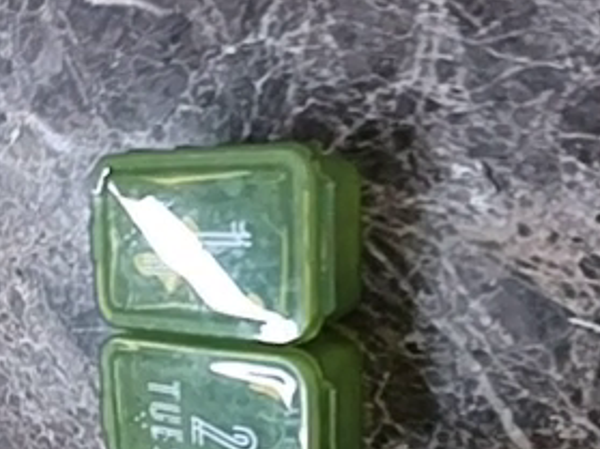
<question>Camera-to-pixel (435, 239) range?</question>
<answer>~11.6 centimetres.</answer>
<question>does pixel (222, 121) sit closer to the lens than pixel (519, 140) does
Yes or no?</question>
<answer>No.</answer>
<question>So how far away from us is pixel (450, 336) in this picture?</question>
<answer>~11.6 centimetres.</answer>
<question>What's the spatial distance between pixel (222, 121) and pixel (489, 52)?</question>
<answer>~5.0 centimetres.</answer>
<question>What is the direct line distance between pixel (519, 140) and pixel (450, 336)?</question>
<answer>~3.3 centimetres.</answer>
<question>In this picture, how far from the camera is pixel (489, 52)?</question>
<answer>~11.1 centimetres.</answer>
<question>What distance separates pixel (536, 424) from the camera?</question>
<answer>~11.0 centimetres.</answer>
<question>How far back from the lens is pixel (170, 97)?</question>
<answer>~13.9 centimetres.</answer>
